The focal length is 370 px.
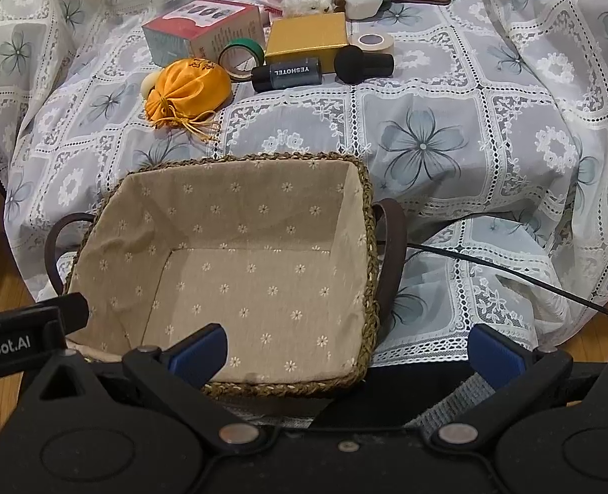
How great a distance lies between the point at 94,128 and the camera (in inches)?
15.37

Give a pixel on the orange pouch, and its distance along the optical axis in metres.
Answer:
(189, 94), 0.325 metres

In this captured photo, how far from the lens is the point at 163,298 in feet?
1.140

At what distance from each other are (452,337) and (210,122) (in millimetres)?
278

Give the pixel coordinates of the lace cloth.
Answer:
[492, 132]

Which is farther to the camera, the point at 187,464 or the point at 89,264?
the point at 89,264

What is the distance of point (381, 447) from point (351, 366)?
15.6 cm

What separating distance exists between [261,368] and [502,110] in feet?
1.013

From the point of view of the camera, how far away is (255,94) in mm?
358

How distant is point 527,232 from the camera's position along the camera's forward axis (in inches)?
11.78

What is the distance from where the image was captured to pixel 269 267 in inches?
13.90

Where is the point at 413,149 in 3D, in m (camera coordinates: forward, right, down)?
(0.295, 0.090, -0.081)

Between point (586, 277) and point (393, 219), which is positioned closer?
point (393, 219)

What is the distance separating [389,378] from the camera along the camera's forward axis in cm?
21.2

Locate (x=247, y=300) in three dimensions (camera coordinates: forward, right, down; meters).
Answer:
(0.336, -0.052, 0.048)

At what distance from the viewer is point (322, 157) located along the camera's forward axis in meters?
0.303

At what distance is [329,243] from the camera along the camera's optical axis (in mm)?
351

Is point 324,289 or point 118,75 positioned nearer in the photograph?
point 324,289

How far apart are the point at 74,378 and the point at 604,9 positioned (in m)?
0.417
